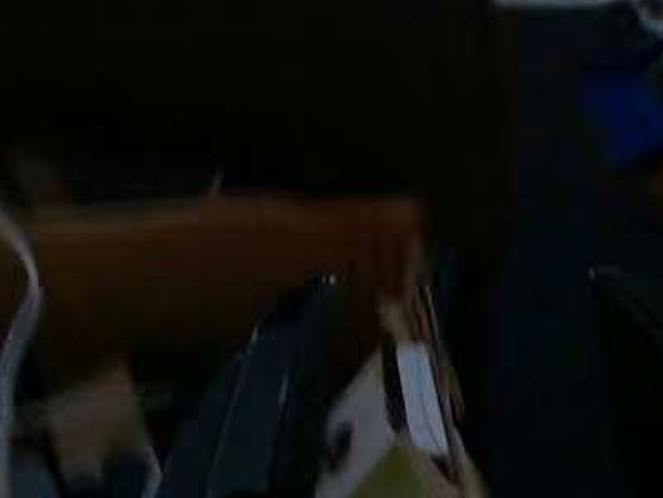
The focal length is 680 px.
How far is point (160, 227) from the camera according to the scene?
1.165ft

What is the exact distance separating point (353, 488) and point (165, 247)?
152 millimetres

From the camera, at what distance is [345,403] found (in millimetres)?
346

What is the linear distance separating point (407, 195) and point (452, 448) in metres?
0.15

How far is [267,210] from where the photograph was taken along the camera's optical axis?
35.5 centimetres

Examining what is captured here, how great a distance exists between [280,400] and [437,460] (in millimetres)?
223

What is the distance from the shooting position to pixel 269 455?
0.236 feet

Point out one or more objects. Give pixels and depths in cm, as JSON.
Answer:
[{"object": "pale card", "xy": [380, 473], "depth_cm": 30.3}]

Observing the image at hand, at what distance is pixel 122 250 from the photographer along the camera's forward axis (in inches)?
14.24

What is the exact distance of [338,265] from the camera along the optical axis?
368 millimetres

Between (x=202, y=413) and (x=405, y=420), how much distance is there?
0.23 meters

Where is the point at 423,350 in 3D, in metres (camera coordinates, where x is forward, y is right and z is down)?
(0.308, 0.042, 0.046)

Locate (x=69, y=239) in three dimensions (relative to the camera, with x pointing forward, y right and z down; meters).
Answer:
(0.359, -0.131, -0.006)

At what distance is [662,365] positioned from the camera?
80 millimetres

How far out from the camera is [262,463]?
7.1 centimetres
